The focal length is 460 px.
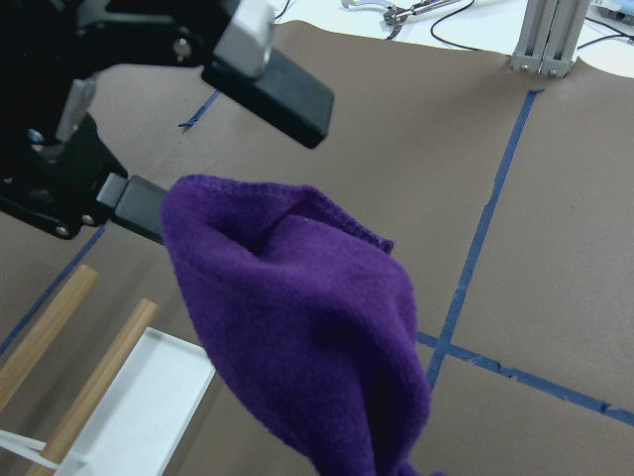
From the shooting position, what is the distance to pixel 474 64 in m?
0.60

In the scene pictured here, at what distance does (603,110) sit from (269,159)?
0.39 meters

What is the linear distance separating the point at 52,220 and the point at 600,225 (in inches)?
17.95

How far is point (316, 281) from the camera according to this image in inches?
5.55

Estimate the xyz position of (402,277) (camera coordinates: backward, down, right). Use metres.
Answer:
(-0.156, 0.014, 0.029)

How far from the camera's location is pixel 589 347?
0.38 m

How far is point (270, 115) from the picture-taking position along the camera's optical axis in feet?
0.49

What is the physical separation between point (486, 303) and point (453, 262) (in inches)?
2.01

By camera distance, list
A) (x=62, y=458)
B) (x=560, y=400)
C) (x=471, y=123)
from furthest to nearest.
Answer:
(x=471, y=123)
(x=560, y=400)
(x=62, y=458)

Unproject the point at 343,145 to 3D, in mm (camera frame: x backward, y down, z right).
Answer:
(-555, -110, 30)

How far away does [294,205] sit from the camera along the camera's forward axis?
0.17 metres

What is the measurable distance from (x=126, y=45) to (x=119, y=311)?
39.1 centimetres

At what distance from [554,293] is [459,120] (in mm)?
237

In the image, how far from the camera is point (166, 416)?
40.3 centimetres

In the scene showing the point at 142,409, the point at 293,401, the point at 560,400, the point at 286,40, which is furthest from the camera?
the point at 286,40

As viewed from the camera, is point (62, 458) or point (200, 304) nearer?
point (200, 304)

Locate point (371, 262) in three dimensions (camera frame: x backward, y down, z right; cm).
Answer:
(-15.5, 0.9, 1.8)

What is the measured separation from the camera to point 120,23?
0.435ft

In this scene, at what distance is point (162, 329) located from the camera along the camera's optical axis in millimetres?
454

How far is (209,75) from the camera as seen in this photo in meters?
0.14

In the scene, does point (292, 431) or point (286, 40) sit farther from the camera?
point (286, 40)

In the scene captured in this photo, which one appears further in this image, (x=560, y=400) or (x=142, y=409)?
(x=142, y=409)

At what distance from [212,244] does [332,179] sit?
0.39 metres
